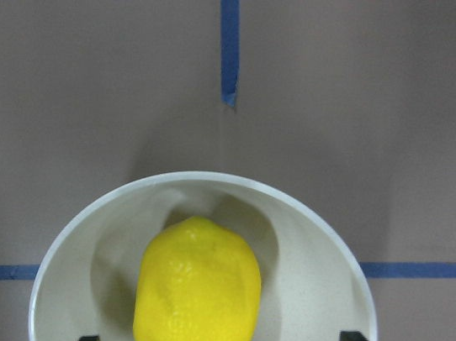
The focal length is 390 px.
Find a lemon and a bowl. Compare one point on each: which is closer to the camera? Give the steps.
Lemon: pixel (198, 287), depth ≈ 18.2 cm
Bowl: pixel (316, 296), depth ≈ 20.3 cm
Comparison: 18.2 < 20.3
Closer: lemon
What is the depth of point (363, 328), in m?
0.165
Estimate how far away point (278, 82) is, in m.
0.213
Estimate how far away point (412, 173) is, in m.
0.216
